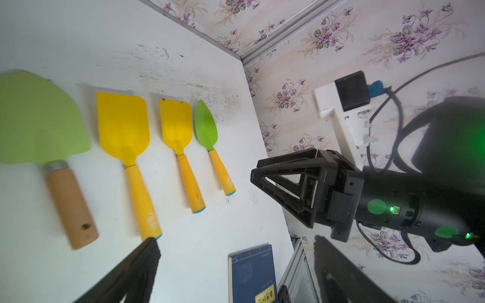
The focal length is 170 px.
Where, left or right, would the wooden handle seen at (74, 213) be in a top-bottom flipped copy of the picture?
left

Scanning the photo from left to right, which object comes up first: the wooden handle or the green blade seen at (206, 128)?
the wooden handle

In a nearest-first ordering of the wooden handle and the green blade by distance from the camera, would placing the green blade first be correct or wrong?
wrong

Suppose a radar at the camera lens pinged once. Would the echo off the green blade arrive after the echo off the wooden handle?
yes

